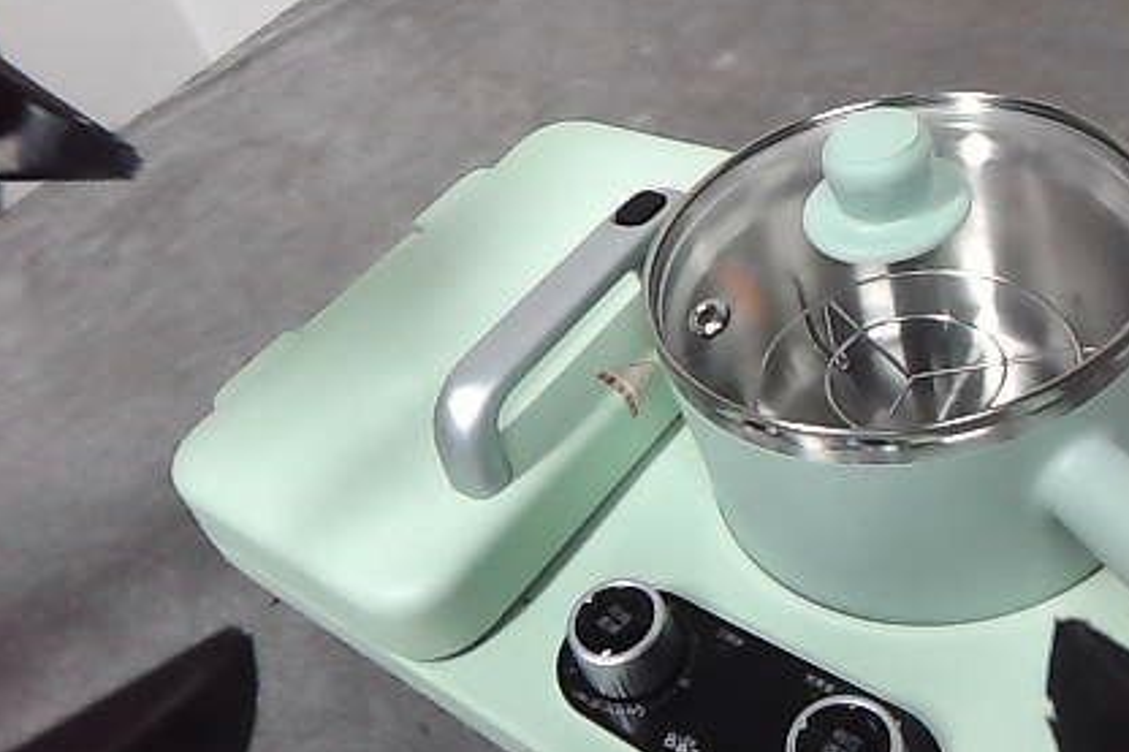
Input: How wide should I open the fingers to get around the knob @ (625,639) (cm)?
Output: 3.1
